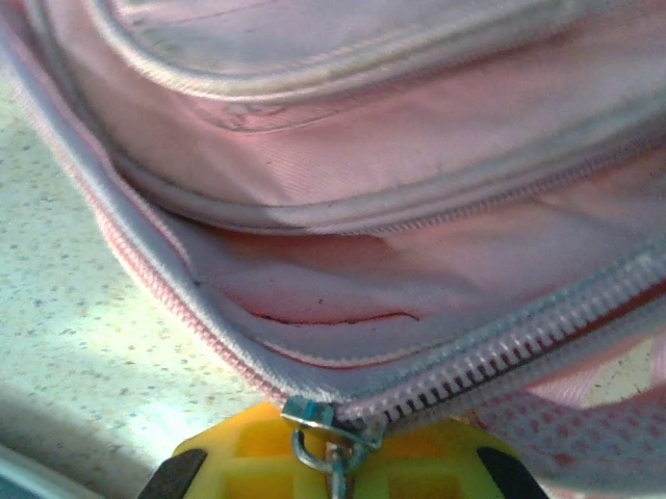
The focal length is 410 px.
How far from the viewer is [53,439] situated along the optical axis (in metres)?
0.204

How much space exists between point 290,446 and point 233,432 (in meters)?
0.010

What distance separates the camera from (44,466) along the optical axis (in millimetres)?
192

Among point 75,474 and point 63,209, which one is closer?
point 75,474

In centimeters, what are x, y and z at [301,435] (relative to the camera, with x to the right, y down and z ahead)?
(-0.6, 3.0, 6.8)

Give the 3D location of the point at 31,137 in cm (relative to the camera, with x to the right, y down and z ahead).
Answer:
(-18.4, -7.1, 24.5)

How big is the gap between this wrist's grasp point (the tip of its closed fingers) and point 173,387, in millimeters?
138

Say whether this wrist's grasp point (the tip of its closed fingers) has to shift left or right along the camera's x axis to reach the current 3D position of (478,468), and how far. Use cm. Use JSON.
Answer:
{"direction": "right", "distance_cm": 1.9}

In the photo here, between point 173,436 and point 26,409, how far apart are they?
8.4 centimetres

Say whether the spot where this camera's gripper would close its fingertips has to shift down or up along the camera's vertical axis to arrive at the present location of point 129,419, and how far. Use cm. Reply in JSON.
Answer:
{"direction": "down", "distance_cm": 4.8}

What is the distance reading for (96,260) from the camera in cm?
22.1

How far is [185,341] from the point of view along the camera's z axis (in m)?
0.204

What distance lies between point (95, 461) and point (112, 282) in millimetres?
89

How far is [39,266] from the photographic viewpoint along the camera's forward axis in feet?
0.742

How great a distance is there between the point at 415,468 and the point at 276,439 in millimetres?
26

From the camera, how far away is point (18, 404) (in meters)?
0.211

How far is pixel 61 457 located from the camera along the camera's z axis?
0.662 ft

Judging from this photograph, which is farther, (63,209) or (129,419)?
(63,209)

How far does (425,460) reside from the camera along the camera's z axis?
0.060 meters

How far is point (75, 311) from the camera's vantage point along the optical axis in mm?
217

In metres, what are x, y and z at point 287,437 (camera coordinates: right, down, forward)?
(-0.008, 0.033, 0.072)

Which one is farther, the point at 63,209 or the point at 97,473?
the point at 63,209

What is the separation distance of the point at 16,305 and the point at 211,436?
0.724 feet

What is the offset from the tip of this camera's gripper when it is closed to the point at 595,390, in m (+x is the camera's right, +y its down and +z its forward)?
(0.109, 0.023, 0.077)

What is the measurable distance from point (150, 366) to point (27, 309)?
0.082 m
